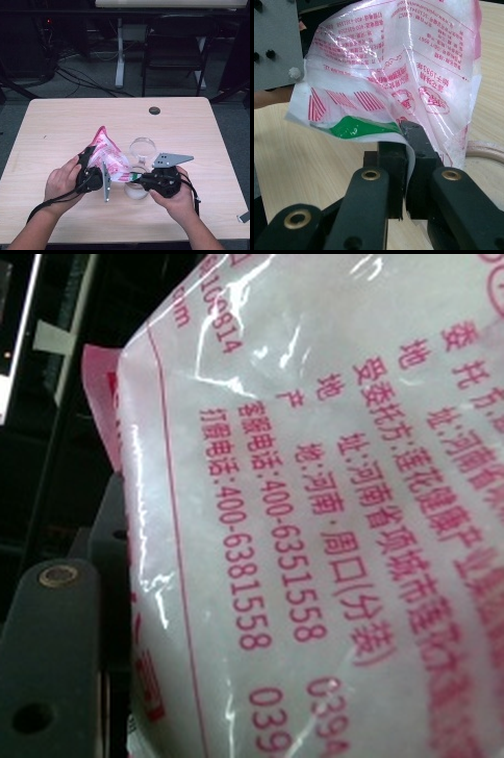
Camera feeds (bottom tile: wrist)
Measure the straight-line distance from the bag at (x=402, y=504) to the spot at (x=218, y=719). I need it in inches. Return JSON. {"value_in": 1.9}
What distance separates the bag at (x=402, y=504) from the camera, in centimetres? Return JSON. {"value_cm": 8.8}
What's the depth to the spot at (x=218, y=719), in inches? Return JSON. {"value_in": 2.7}
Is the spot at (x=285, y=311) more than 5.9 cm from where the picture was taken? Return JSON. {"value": true}
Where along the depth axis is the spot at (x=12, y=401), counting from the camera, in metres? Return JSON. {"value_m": 1.775}
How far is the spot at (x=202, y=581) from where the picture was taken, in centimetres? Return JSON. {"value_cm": 7.8}
